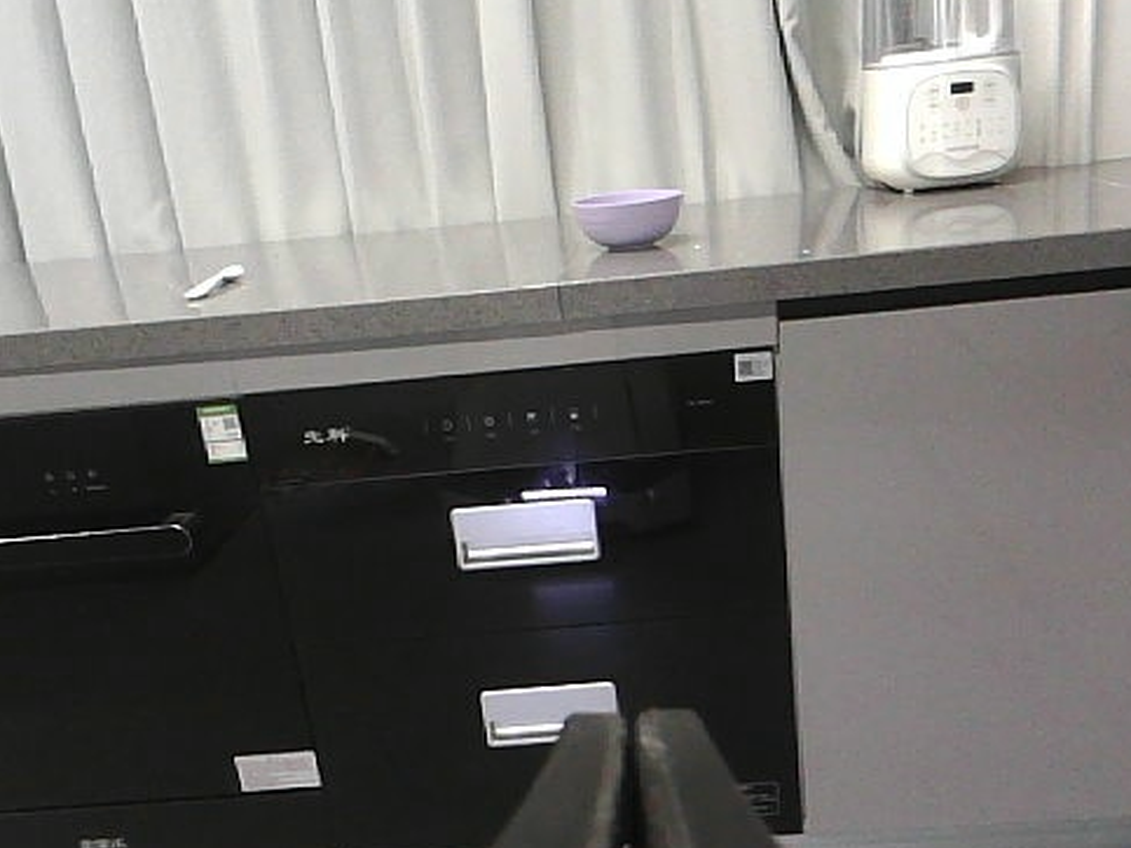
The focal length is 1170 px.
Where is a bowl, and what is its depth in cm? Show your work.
Pixel: (621, 221)
Edge pixels: (578, 224), (676, 214)
Span in pixels = √((676 - 578)² + (224 - 214)²) = 99 px
Actual span ≈ 11.3 cm
Depth = focal length · actual span / span in pixels = 1170 · 11.3 / 99 = 133.5 cm
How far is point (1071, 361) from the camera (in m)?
1.217
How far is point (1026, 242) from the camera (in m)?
1.172
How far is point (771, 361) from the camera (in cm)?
123.7
